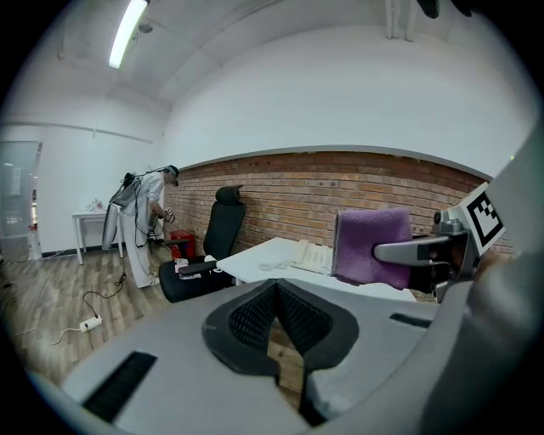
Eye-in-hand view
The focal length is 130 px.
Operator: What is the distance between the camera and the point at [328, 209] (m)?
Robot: 0.864 m
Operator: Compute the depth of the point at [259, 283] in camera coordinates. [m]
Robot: 0.099 m
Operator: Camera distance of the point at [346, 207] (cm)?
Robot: 80.9 cm
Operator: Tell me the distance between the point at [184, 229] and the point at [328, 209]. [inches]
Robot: 78.9 in
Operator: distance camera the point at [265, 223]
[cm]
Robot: 109.8 cm
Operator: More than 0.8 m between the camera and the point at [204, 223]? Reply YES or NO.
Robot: YES
